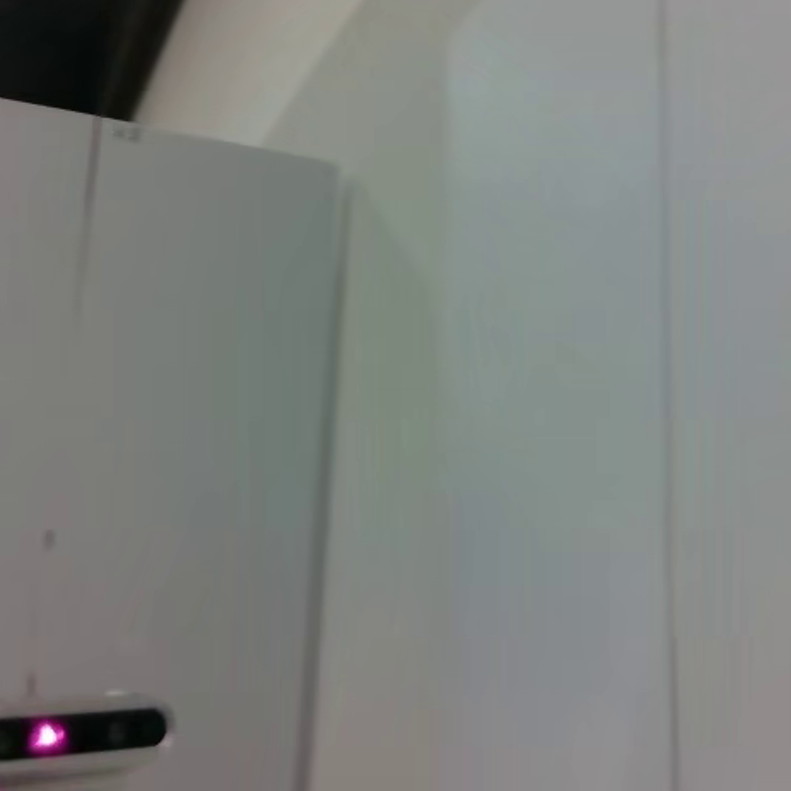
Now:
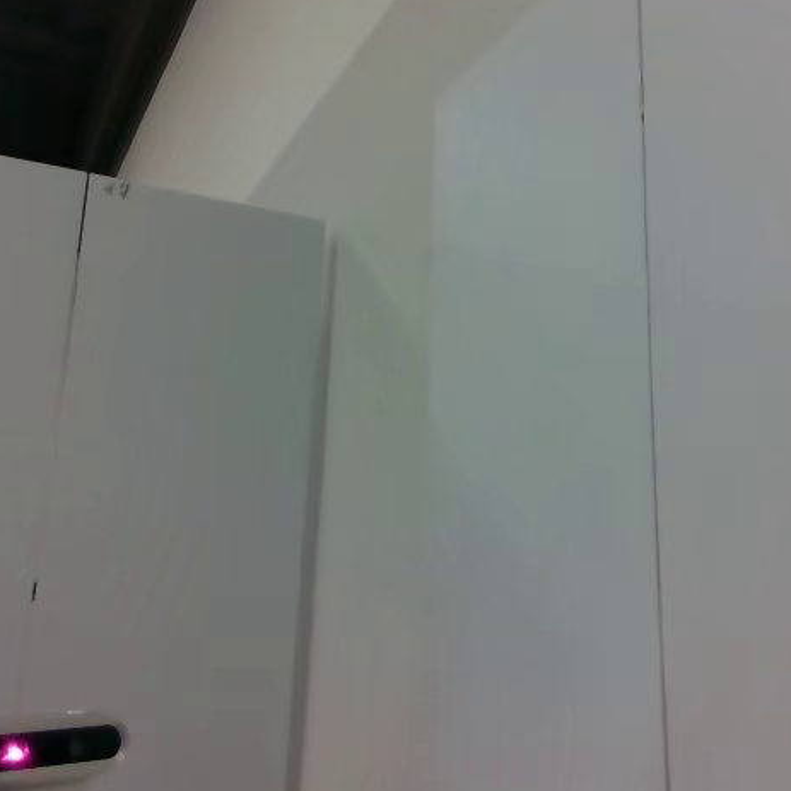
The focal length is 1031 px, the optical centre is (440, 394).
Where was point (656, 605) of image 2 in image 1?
[670, 555]
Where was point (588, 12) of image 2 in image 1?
out of view
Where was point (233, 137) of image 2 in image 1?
[245, 81]
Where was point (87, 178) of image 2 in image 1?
[96, 122]
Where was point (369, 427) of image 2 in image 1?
[383, 376]
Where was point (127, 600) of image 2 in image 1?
[143, 549]
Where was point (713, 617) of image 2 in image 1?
[727, 567]
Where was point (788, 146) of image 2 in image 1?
out of view
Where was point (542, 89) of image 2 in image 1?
[557, 23]
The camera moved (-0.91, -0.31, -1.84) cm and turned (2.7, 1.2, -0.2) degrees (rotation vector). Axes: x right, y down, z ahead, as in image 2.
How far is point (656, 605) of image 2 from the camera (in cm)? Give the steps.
Same point in image 1: (670, 555)
Lens distortion: small
Corrected for the turn = (670, 555) rotated by (-2.7, -1.2, 0.2) degrees = (649, 605)
Parallax in x = 649 - 656 = -7 px, too small to triangulate
Depth by eye ≈ 76.4 cm
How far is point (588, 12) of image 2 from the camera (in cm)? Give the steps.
Same point in image 1: out of view, so can't triangulate
Depth by eye ≈ 93.5 cm
